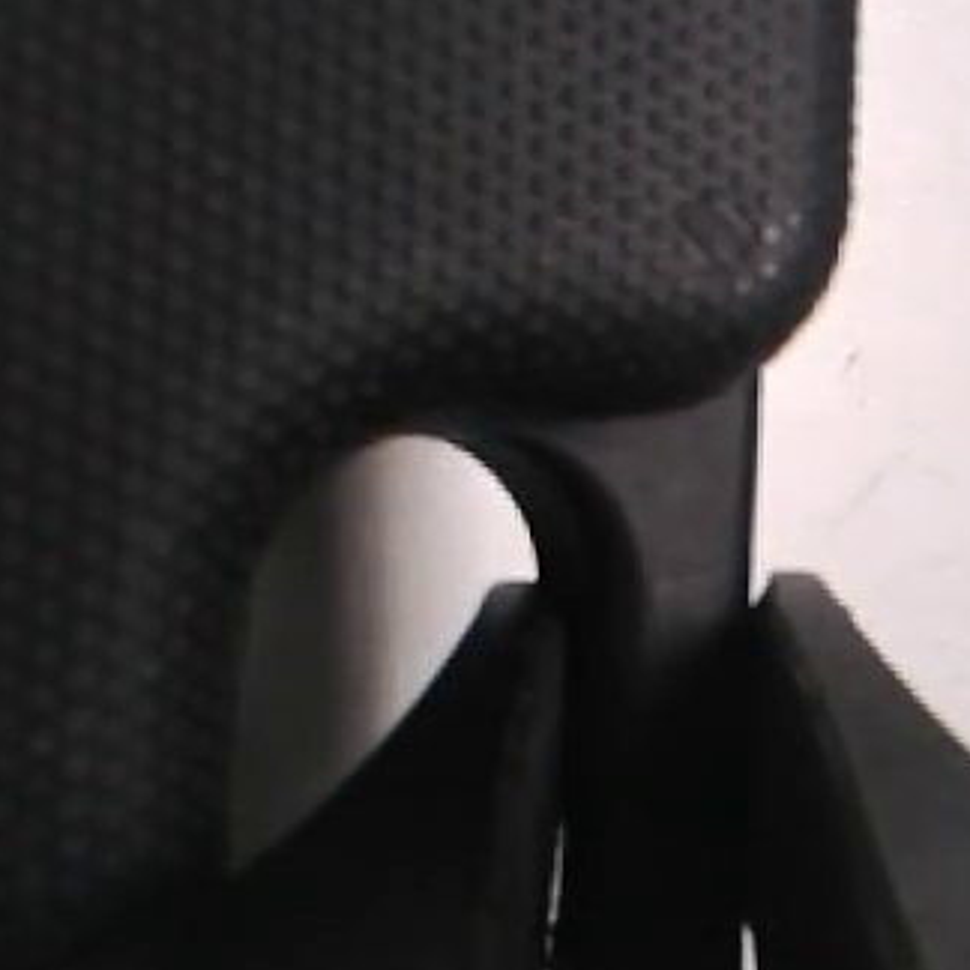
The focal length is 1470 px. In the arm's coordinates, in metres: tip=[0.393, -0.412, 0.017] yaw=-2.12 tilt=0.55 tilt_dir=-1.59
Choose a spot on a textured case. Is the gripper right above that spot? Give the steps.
Textured case: at (223, 88)
Where the gripper would land: (500, 631)
Offset right in the image ≈ -0.038 m
Offset up in the image ≈ 0.049 m
Image right, in the arm's axes = (cos(yaw), sin(yaw)) = (cos(-2.12), sin(-2.12)) = (-0.522, -0.853)
Image up, in the arm's axes = (-sin(yaw), cos(yaw)) = (0.853, -0.522)
Move = offset right × image right + offset up × image up = -0.038 × (-0.522, -0.853) + 0.049 × (0.853, -0.522) = (0.062, 0.007) m
Target = tip + move = (0.393, -0.412) + (0.062, 0.007) = (0.455, -0.405) m
Length of the move = √(0.062² + 0.007²) = 0.062 m
Lined up (within 0.02 m)? 0.062 ≥ 0.02, so no
